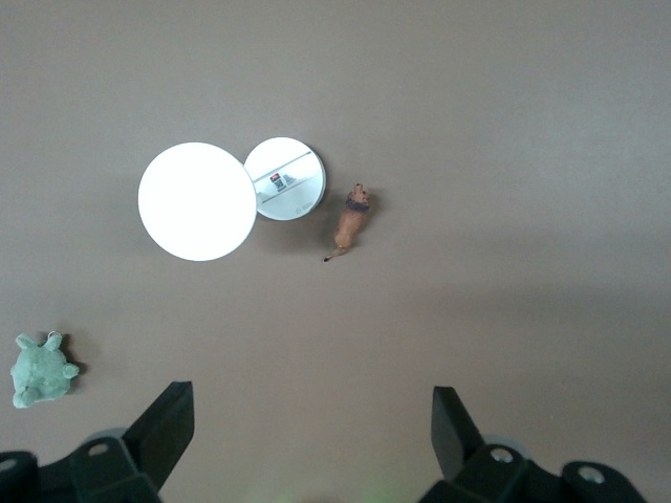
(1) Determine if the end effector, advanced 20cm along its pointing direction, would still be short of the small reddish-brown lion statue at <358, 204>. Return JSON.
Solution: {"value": true}
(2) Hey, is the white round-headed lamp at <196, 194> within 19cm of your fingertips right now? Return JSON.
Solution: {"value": false}
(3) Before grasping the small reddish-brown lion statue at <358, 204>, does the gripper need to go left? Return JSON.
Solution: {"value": false}
